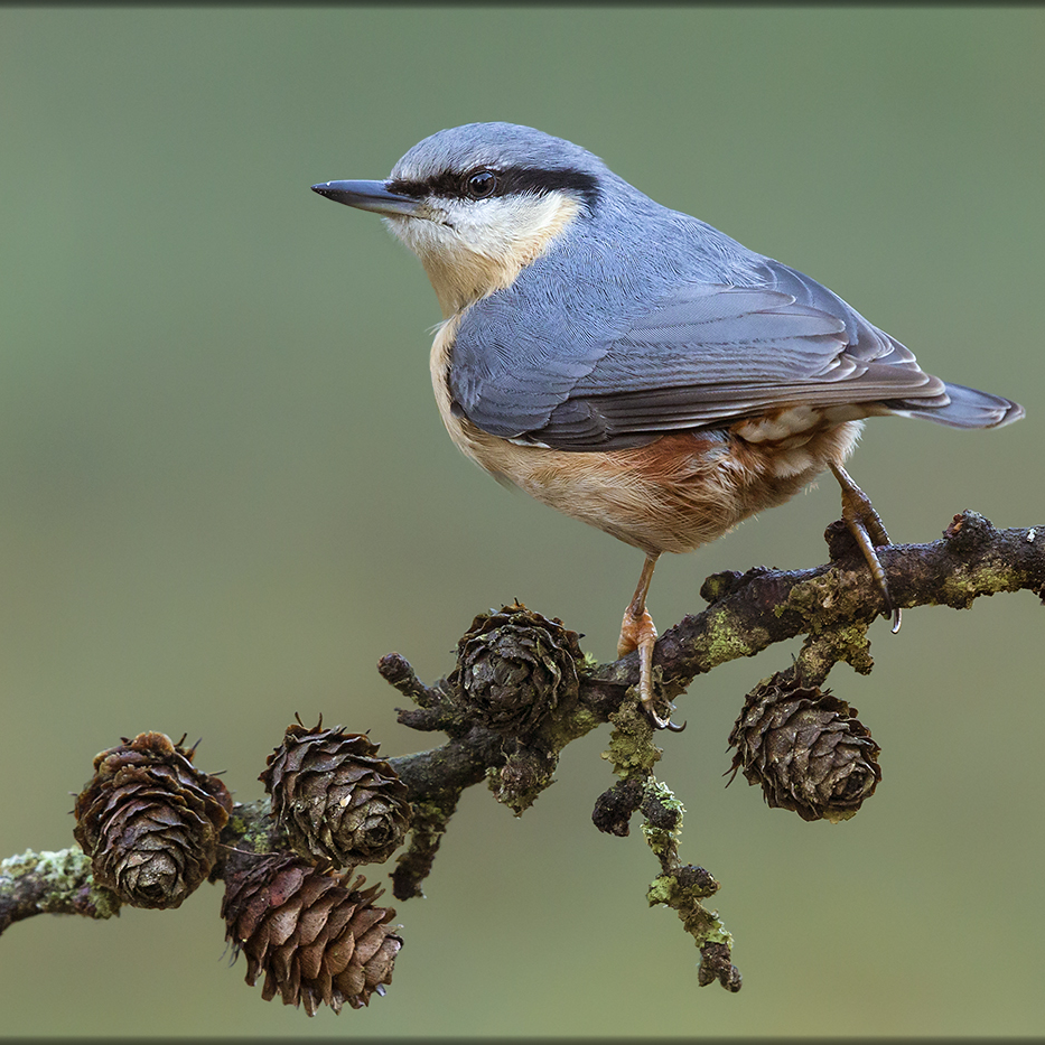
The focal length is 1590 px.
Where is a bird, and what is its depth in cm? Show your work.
Position in the image: (637, 355)
Opposite edges: (317, 186), (882, 524)
Size in the image = √((882 − 317)² + (524 − 186)²) = 658 px
Real size ≈ 13.9 cm
Distance = focal length × real size ÷ size in the image = 1590 × 13.9 ÷ 658 = 33.6 cm
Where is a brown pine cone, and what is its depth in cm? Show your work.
Position in the image: (308, 931)
Opposite edges: (223, 876), (386, 982)
Size in the image = √((386 − 223)² + (982 − 876)²) = 194 px
Real size ≈ 3.1 cm
Distance = focal length × real size ÷ size in the image = 1590 × 3.1 ÷ 194 = 25.4 cm
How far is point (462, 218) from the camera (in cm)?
37.5
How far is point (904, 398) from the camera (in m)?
0.290
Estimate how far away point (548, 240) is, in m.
0.368
